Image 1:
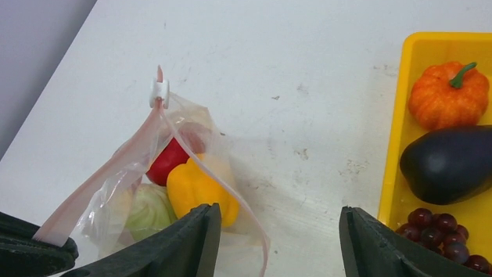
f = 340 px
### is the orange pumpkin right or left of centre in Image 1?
right

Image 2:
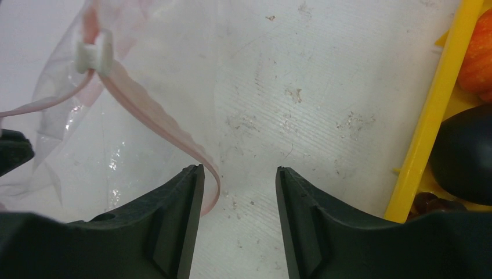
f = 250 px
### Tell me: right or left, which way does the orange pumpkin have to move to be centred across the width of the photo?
left

